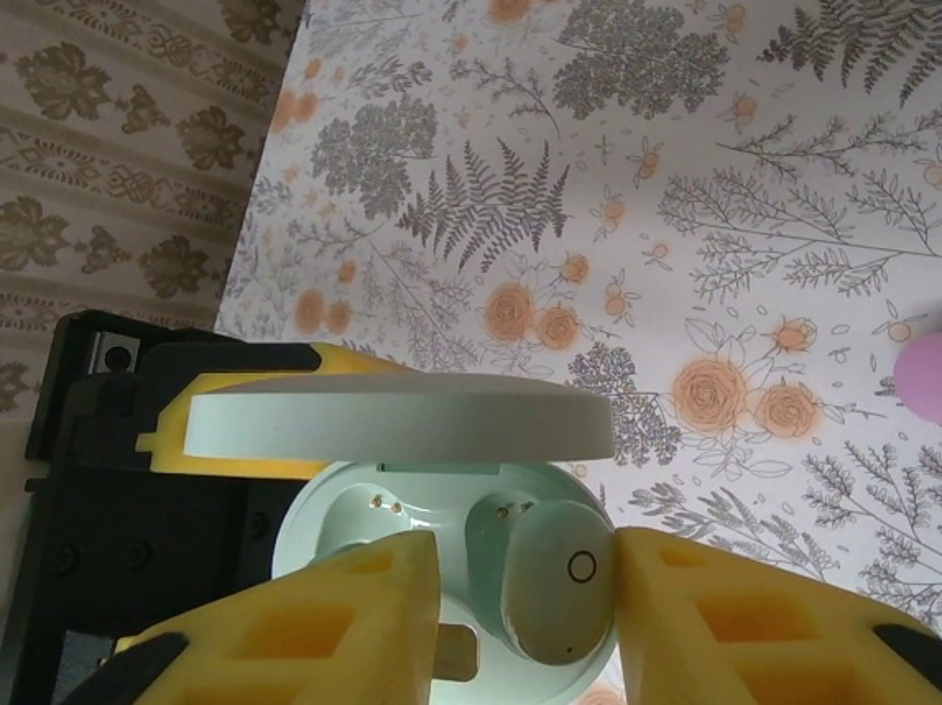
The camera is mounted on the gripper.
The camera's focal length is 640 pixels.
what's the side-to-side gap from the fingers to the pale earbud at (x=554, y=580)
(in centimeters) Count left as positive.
-0.4

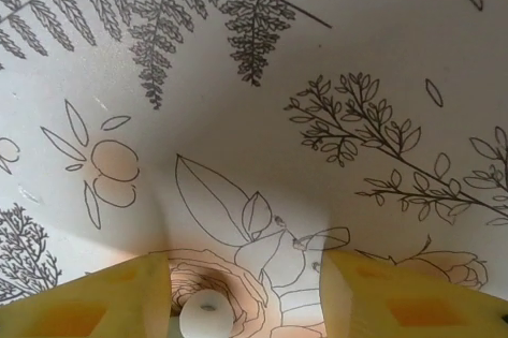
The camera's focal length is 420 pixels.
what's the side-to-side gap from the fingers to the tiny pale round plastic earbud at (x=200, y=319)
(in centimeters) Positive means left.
1.1

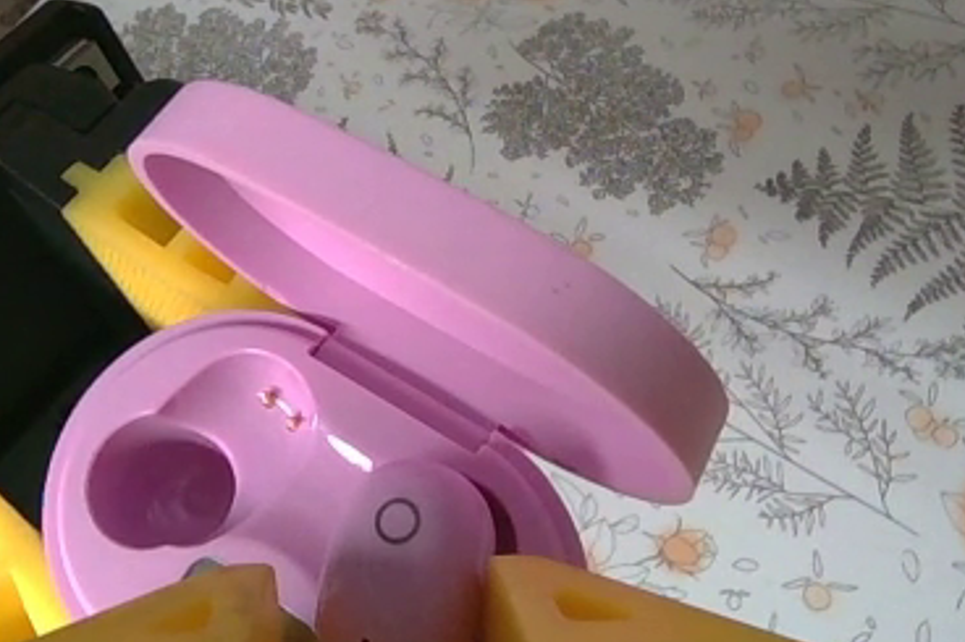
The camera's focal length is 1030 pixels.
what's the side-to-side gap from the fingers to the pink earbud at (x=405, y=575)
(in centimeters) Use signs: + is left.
-0.2

